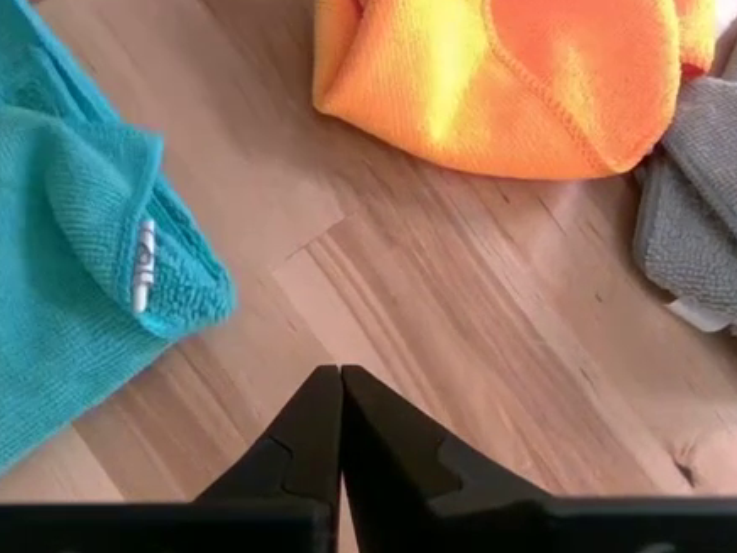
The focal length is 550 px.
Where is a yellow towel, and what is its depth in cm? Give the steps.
Pixel: (513, 82)
Opposite edges: (315, 83), (678, 83)
Apparent size = 678 − 315 = 363 px
Actual size ≈ 14.5 cm
Depth = focal length × actual size ÷ apparent size = 550 × 14.5 ÷ 363 = 22.0 cm
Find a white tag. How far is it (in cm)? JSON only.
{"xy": [705, 318], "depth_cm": 21.9}
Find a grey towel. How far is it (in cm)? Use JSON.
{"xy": [731, 213], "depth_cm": 20.2}
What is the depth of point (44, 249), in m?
0.182
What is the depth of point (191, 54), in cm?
21.7
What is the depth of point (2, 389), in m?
0.175
